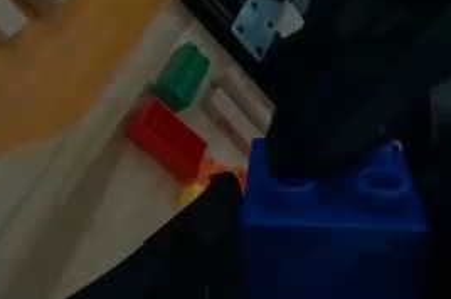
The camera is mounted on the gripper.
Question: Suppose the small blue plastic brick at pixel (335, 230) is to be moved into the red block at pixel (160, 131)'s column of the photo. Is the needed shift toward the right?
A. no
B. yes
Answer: A

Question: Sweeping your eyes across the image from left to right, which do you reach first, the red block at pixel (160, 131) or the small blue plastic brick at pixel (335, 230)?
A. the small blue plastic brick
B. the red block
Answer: B

